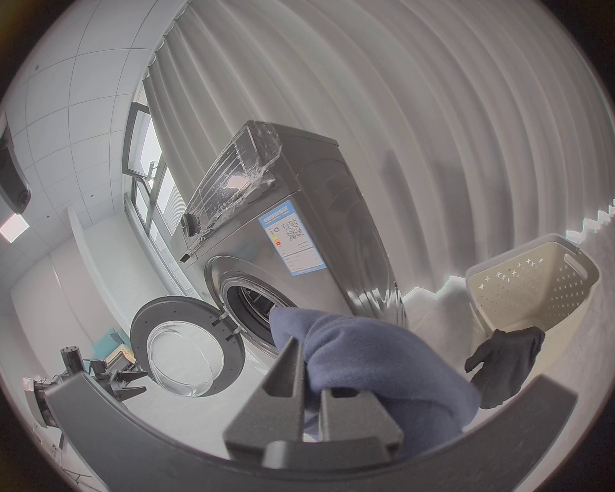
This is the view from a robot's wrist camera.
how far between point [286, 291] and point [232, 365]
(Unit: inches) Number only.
19.6
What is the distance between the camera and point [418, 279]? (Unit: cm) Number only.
78.1
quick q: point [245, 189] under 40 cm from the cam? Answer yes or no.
yes
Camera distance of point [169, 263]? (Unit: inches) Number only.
103.6
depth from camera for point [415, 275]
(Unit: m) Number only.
0.784
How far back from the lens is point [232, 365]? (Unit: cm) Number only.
52.0
